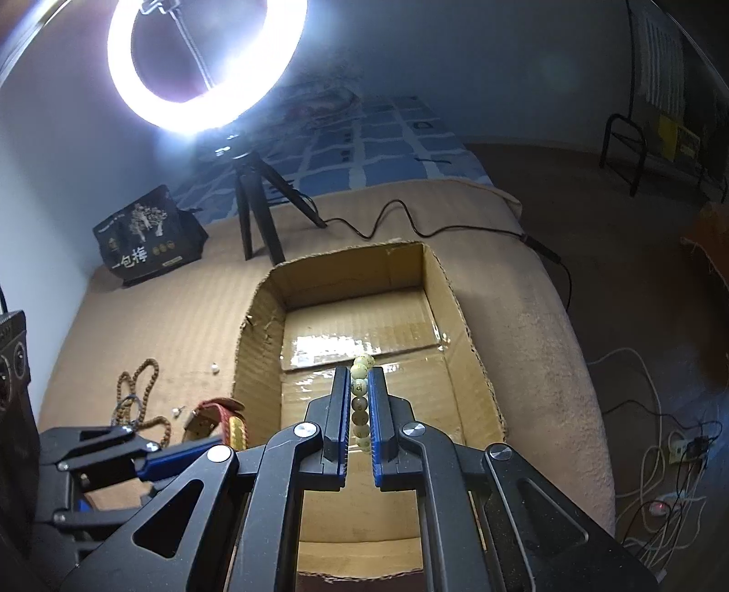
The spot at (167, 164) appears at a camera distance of 31.3 inches.
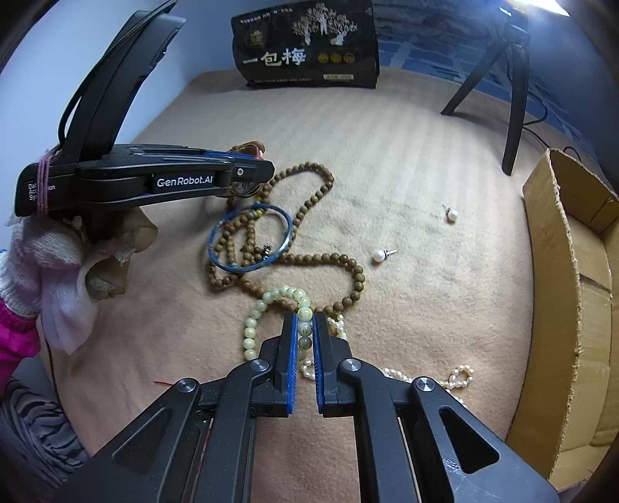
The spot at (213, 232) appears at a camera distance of 7.6 inches.
